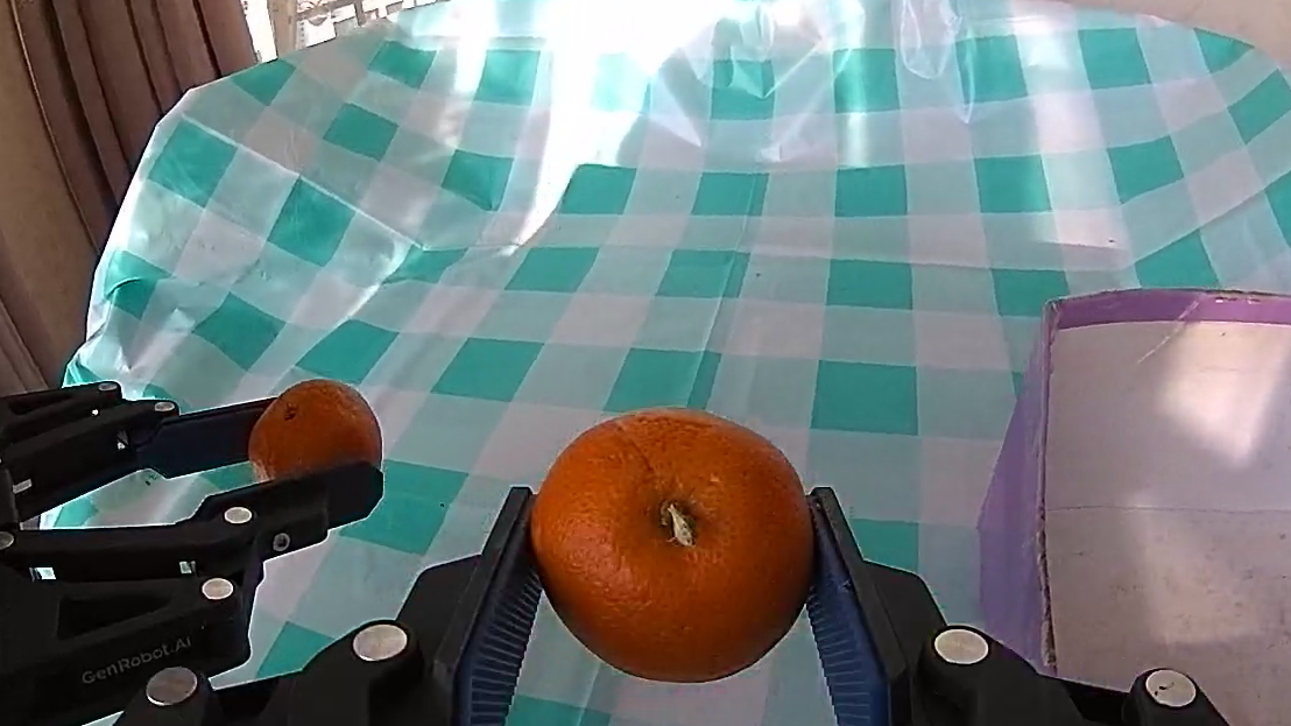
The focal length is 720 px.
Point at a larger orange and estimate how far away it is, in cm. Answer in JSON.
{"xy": [670, 523], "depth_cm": 9.5}
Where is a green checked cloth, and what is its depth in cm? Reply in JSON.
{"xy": [794, 208], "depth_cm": 55.4}
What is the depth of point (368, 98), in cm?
59.4
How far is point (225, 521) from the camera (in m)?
0.139
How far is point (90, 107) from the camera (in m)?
0.771
